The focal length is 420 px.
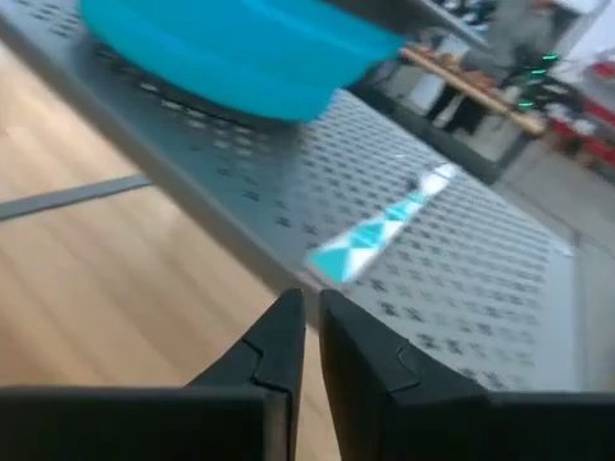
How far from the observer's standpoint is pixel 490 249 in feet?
0.739

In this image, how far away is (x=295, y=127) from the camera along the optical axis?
23.4 centimetres

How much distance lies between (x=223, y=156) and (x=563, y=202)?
4.961 m

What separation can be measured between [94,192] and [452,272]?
0.976 feet

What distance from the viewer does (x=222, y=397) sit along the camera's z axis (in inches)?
1.32

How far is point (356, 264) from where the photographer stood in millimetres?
152

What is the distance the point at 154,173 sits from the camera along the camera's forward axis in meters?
0.153

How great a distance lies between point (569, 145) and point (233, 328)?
574.5cm

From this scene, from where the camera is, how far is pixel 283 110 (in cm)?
19.5

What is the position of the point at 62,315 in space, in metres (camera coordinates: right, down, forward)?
(-0.154, 0.053, 0.249)

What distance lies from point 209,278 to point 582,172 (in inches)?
252.06

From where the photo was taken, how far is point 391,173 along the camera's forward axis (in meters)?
0.246

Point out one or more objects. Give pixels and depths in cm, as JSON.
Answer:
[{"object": "pale striped strip", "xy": [378, 237], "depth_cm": 17.6}]

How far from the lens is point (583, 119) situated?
485.3cm

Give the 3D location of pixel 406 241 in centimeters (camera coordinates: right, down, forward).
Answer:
(4.3, 0.5, 18.6)

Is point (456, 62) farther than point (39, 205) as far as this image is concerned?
Yes

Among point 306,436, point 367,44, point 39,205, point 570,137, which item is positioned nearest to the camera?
point 367,44

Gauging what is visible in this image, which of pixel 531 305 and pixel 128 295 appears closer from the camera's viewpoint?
pixel 531 305
